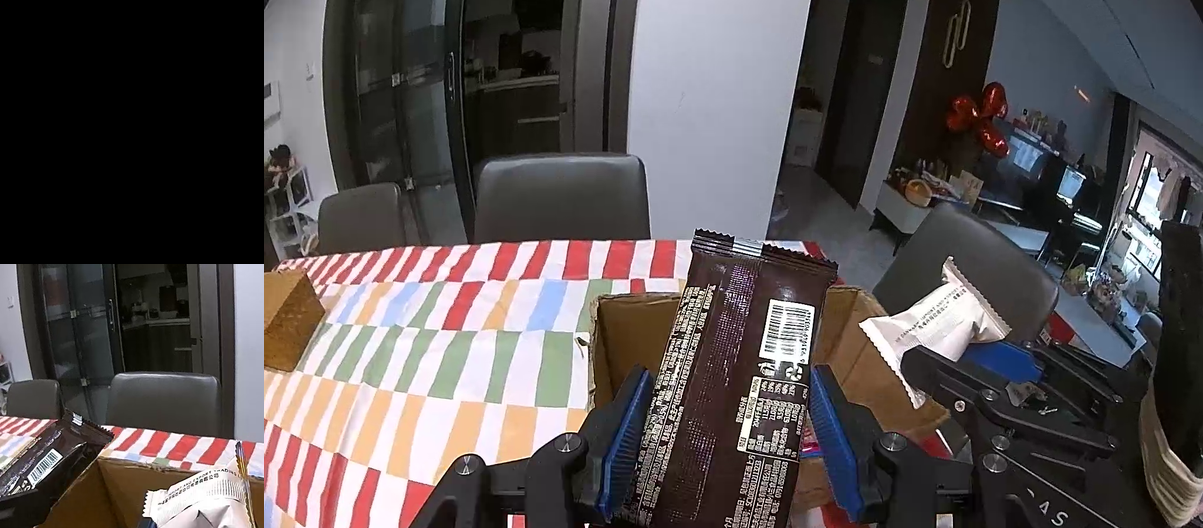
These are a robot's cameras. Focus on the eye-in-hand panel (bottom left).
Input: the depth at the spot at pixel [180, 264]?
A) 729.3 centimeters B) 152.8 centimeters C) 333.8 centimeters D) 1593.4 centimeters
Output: C) 333.8 centimeters
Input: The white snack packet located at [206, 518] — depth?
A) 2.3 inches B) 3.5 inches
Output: B) 3.5 inches
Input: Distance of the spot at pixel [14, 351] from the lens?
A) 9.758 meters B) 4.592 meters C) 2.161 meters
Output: C) 2.161 meters
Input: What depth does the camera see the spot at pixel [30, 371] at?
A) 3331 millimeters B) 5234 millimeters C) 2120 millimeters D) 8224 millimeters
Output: C) 2120 millimeters
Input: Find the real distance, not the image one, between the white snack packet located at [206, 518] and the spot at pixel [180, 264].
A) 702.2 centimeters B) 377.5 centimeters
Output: B) 377.5 centimeters
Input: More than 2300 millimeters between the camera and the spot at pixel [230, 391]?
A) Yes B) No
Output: B) No
